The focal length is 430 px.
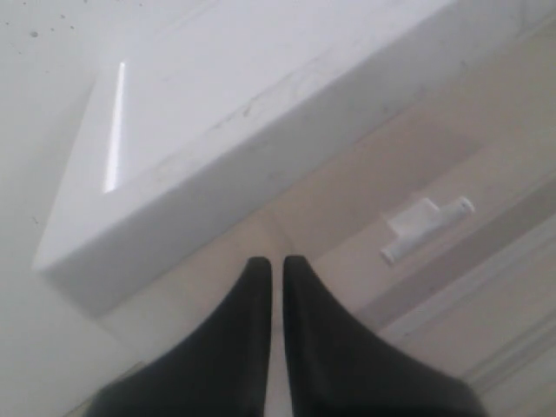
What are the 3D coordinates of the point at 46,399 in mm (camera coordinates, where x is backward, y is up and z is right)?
(-415, -202, -221)

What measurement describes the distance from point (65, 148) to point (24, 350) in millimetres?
196

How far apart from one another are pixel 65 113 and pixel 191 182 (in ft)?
0.807

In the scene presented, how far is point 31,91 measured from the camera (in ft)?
0.967

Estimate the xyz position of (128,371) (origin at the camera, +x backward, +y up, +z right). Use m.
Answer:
(-0.431, -0.182, -0.148)

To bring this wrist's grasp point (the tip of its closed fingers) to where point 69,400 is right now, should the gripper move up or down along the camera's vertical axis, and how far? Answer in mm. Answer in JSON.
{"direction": "down", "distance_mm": 177}

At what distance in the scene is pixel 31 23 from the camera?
0.279 metres

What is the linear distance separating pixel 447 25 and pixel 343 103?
0.032 metres

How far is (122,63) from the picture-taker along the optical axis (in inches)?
11.52

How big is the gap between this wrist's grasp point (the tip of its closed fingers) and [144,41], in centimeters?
24.8

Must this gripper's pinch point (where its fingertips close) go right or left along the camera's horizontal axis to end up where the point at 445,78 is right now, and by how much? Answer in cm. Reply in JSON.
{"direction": "right", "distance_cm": 4.2}

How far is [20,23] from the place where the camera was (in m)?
0.277

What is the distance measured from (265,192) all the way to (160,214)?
2.7cm

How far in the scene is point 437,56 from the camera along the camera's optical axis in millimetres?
109

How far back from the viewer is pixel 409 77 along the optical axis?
10.9 centimetres

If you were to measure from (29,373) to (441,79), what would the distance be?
43.7 centimetres

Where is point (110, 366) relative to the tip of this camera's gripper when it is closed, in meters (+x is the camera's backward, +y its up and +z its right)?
(-0.303, -0.141, -0.164)

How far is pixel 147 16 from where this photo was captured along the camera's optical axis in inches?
11.78

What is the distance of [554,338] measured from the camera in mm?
212

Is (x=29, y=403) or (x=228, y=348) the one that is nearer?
(x=228, y=348)

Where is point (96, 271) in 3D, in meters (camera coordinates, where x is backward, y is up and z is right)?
(-0.105, -0.020, -0.044)

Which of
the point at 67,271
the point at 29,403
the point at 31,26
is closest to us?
the point at 67,271

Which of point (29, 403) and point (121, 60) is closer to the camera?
point (121, 60)

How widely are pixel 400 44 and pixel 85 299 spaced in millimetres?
99

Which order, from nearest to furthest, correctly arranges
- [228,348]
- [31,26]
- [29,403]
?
1. [228,348]
2. [31,26]
3. [29,403]

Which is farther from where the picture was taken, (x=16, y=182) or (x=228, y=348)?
(x=16, y=182)

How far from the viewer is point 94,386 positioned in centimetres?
42.7
